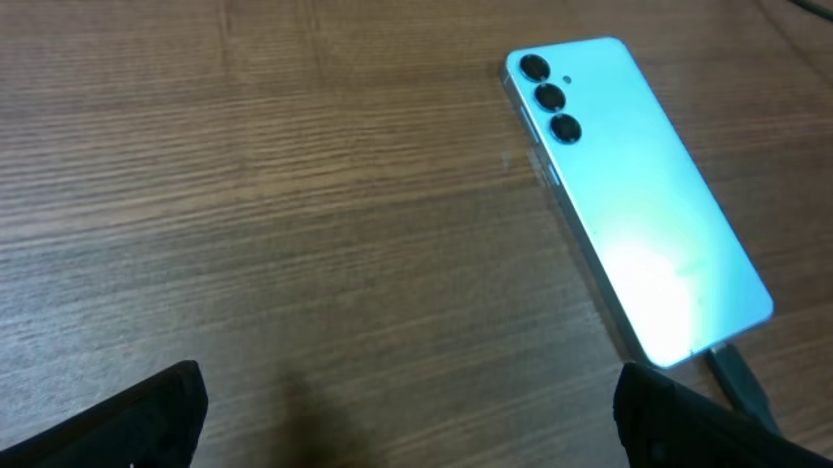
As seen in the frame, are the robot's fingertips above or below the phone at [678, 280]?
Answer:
below
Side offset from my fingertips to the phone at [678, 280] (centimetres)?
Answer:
right: 10.7 cm
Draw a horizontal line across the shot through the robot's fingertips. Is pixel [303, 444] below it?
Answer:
yes
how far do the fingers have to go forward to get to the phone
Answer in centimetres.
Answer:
7.4 cm
